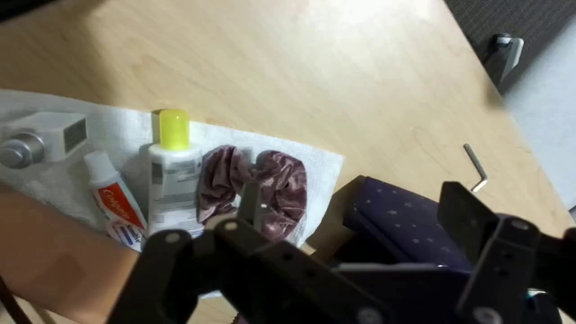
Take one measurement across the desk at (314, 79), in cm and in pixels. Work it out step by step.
Physical size ≈ 45.4 cm
Opposite edges: (19, 17), (513, 121)
Apparent size = √((513 - 19)² + (121 - 17)²) = 505 px
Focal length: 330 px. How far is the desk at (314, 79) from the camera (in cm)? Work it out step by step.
Distance from the camera = focal length × physical size / apparent size = 330 × 45.4 / 505 = 29.7 cm
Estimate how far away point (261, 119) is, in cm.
29.2
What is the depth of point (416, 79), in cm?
31.6
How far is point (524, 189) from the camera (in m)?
0.398
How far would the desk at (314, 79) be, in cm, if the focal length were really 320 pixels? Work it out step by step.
Distance from the camera = focal length × physical size / apparent size = 320 × 45.4 / 505 = 28.8 cm
